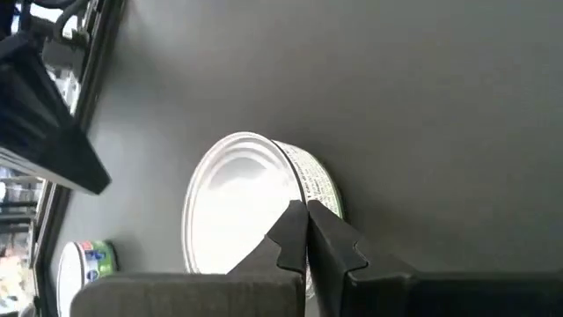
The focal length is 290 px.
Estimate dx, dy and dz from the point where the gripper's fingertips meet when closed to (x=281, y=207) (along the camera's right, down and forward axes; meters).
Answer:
(-0.011, 0.002, 0.022)

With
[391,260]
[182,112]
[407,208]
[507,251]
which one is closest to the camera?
[391,260]

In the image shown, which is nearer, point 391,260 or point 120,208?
point 391,260

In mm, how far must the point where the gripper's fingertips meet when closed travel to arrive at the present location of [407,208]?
39

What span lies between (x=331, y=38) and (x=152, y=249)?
8.82 inches

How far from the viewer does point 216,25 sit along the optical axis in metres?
0.212

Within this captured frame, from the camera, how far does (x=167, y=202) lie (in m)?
0.238

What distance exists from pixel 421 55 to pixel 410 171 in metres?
0.046

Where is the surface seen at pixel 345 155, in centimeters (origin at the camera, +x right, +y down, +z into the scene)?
(2.8, -0.3, 13.2)

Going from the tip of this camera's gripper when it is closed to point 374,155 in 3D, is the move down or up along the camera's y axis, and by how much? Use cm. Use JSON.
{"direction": "up", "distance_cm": 2.2}

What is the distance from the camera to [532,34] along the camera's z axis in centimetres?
9.1

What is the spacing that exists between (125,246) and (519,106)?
0.326 m

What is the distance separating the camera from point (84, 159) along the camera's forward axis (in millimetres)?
147

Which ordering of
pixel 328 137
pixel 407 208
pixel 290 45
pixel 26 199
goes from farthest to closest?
pixel 26 199 > pixel 290 45 > pixel 328 137 > pixel 407 208

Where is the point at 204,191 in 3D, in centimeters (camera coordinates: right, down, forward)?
(-4.3, 1.6, 15.6)

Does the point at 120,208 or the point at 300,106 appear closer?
the point at 300,106

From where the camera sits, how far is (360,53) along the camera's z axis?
0.132 m

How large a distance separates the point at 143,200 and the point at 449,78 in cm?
26.2

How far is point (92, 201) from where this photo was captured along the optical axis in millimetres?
364

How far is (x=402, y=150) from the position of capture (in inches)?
4.53

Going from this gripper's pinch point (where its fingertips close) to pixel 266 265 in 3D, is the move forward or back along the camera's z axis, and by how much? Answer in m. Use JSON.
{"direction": "back", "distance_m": 0.051}

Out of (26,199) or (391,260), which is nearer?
(391,260)

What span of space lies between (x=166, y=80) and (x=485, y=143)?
0.815 feet

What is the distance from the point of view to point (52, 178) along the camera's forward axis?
0.465 ft

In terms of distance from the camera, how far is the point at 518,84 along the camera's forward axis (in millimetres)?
92

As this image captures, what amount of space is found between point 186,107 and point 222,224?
0.119 meters

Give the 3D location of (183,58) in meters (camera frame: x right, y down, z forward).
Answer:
(-0.085, -0.087, 0.241)
